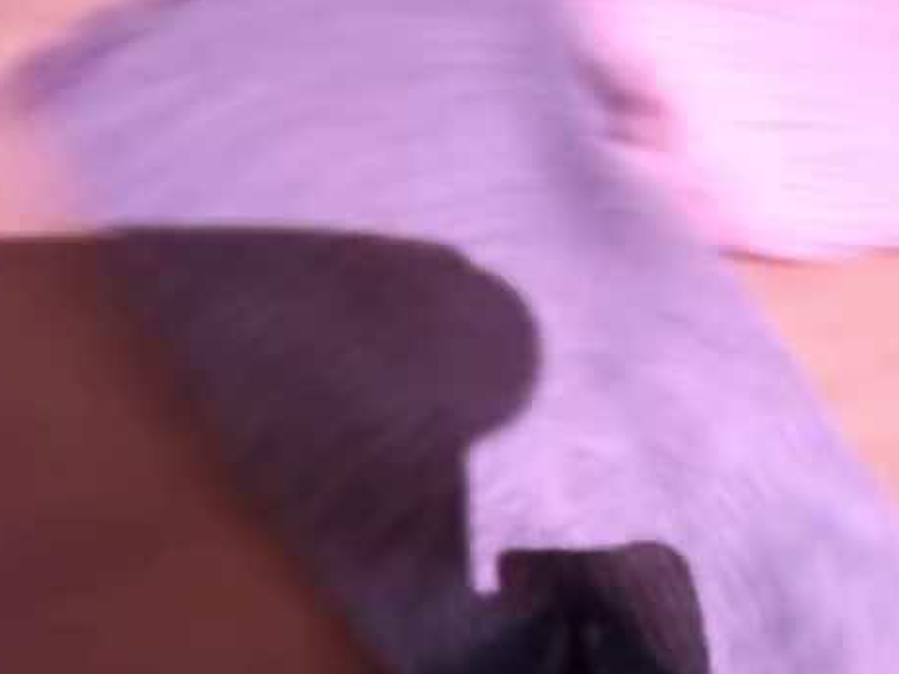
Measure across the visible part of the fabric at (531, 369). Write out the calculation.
Physical size: about 8.0 cm
Endpoints: (284, 527), (714, 254)
Size in pixels = sqrt((714 - 284)^2 + (527 - 254)^2) = 509 px
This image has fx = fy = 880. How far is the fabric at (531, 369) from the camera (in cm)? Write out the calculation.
Distance from the camera = focal length * physical size / size in pixels = 880 * 8.0 / 509 = 13.8 cm
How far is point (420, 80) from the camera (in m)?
0.134
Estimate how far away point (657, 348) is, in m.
0.135
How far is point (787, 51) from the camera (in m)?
0.159
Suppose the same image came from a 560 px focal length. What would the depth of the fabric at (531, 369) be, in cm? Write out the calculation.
Distance from the camera = focal length * physical size / size in pixels = 560 * 8.0 / 509 = 8.8 cm
